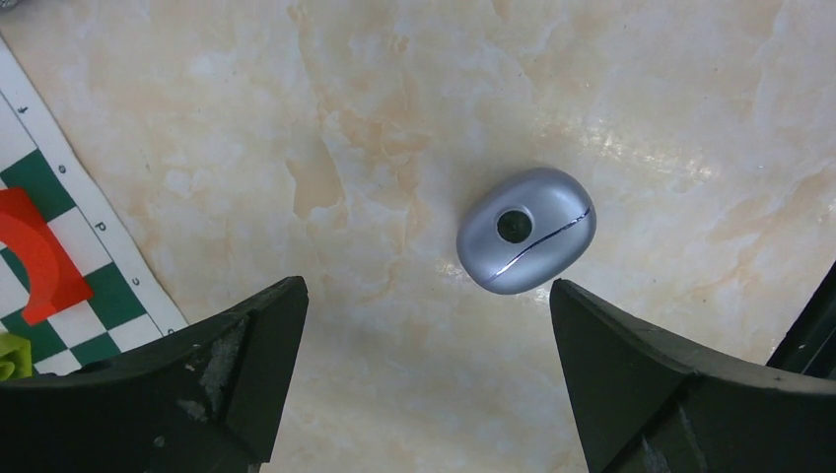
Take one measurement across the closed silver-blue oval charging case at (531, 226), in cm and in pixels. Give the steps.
Real span ≈ 6.2 cm
Edges: (468, 274), (583, 188)
Span in pixels = sqrt((583 - 468)^2 + (274 - 188)^2) = 144 px
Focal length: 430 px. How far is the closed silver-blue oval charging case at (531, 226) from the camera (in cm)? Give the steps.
Depth = focal length * real span / span in pixels = 430 * 6.2 / 144 = 18.5 cm
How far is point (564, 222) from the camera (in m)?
0.179
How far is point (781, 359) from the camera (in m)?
0.206
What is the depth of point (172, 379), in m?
0.073
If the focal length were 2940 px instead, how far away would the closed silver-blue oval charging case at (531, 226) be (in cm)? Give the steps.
Depth = focal length * real span / span in pixels = 2940 * 6.2 / 144 = 126.6 cm
